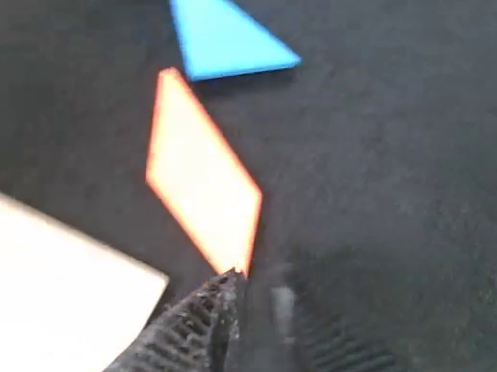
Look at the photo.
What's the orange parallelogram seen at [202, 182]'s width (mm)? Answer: Approximately 30 mm.
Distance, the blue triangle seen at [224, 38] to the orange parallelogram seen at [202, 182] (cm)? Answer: 4.7 cm or so.
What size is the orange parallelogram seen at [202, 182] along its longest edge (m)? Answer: 0.060 m end to end.
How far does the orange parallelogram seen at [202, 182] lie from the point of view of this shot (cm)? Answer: Estimated at 14.9 cm.
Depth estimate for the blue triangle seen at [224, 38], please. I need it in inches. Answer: 5.6 in.
